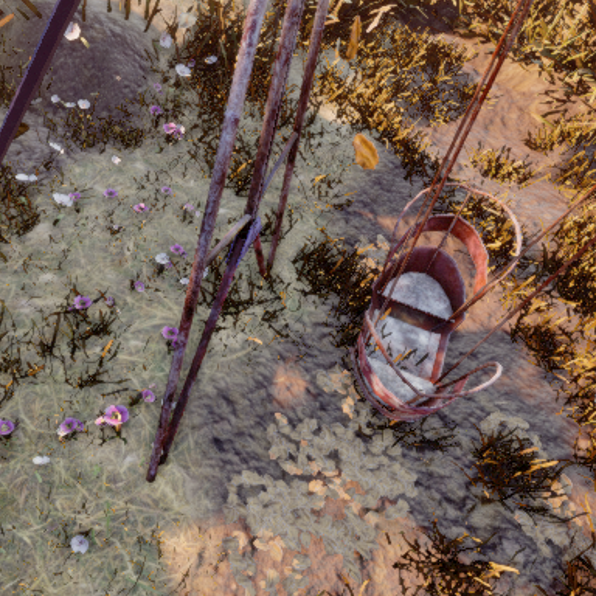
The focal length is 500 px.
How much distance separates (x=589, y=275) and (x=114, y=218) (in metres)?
6.69

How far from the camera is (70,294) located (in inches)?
206

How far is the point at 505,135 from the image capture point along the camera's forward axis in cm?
1100

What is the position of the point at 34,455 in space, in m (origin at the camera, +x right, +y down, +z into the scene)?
(-2.28, 1.36, 3.97)

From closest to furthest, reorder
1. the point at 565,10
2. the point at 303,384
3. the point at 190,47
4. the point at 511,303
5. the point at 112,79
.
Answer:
1. the point at 303,384
2. the point at 511,303
3. the point at 112,79
4. the point at 190,47
5. the point at 565,10

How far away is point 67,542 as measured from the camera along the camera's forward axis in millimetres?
3612

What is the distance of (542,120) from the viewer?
10509 millimetres

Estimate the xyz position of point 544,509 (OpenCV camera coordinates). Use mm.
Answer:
(2271, 2009, 5064)

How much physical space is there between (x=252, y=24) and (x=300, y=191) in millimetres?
5307

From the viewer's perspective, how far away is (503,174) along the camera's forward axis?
9542 mm

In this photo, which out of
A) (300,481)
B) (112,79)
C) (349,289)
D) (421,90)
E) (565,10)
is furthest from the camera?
(565,10)

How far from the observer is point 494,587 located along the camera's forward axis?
14.4ft

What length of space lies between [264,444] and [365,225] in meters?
3.88

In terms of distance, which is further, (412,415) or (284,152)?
(412,415)

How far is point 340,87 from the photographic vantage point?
8.96 m

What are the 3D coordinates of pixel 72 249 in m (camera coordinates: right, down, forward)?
(-2.75, -0.60, 5.70)

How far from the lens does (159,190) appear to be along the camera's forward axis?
686 cm

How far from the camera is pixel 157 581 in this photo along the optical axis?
11.9 feet

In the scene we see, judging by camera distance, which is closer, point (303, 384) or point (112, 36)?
point (303, 384)

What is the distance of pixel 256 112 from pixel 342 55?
119 inches

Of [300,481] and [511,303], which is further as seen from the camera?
[511,303]

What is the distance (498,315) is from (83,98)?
23.2ft

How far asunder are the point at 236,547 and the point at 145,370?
1808 millimetres
